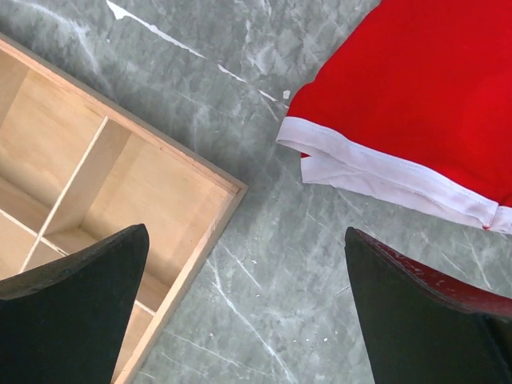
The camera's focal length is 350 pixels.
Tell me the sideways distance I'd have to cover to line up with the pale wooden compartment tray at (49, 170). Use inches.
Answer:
Should be 7.2 inches to the left.
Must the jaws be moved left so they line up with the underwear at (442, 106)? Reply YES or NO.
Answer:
NO.
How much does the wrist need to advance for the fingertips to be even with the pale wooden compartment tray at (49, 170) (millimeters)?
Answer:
About 128 millimeters along the axis.
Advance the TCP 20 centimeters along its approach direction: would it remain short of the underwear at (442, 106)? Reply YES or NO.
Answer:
NO.
